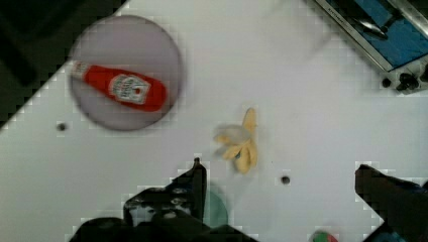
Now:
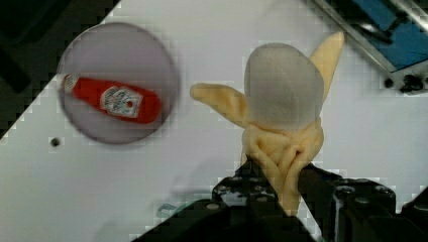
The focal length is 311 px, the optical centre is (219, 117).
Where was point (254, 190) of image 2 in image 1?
on the gripper
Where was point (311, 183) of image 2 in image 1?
on the gripper
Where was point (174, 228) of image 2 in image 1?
on the gripper
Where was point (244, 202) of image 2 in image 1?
on the gripper
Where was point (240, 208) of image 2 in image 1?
on the gripper
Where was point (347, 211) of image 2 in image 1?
on the gripper
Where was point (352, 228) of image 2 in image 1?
on the gripper
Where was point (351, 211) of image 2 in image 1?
on the gripper
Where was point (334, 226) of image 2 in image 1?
on the gripper
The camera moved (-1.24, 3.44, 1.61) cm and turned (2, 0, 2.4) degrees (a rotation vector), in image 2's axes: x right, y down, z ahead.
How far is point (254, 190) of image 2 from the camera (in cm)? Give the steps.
Match in image 1: it moves with the camera, so can't triangulate
Depth ≈ 12.1 cm
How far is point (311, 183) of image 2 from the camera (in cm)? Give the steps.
Match in image 1: it moves with the camera, so can't triangulate
Depth ≈ 15.4 cm
